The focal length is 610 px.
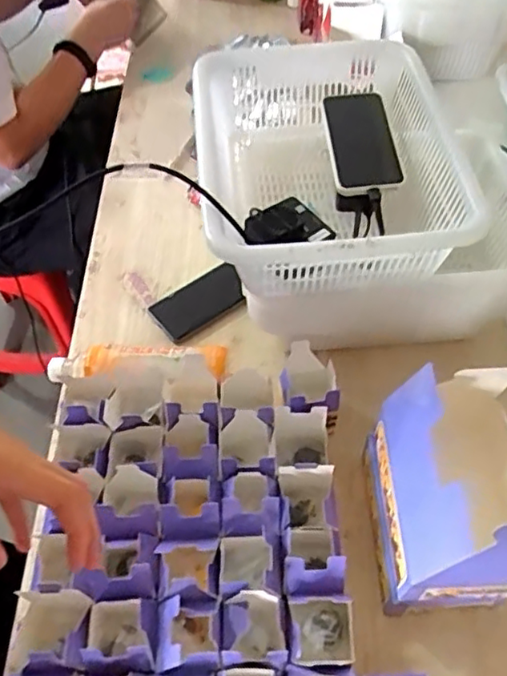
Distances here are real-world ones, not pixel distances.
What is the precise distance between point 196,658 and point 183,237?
62.1cm

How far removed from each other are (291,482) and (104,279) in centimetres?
43.5

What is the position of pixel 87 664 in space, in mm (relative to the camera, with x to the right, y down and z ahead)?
(-145, 288, 551)

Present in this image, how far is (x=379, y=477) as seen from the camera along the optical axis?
2.070 feet

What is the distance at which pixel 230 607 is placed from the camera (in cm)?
58.0

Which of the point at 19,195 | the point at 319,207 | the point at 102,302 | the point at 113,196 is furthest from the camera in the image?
the point at 19,195

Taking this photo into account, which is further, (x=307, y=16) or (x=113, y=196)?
(x=307, y=16)

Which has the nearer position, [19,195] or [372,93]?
[372,93]

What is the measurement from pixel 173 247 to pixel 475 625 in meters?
0.657

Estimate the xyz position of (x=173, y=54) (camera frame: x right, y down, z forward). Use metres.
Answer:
(-0.184, -0.659, 1.428)

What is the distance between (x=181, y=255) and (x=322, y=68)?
1.137 feet

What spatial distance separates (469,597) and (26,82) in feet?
3.653

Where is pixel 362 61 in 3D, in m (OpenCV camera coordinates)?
(0.138, -0.350, 0.763)

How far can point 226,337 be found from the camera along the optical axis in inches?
33.21

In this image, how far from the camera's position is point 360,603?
0.636 metres

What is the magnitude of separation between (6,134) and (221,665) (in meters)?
0.951

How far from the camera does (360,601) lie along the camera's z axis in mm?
637

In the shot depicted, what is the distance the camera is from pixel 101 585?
1.904 ft

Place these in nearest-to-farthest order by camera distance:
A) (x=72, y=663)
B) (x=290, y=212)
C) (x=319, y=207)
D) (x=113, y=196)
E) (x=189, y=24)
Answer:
1. (x=72, y=663)
2. (x=290, y=212)
3. (x=319, y=207)
4. (x=113, y=196)
5. (x=189, y=24)

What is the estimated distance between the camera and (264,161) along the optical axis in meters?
0.804

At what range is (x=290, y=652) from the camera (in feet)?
1.787

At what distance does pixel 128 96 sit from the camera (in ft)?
3.779
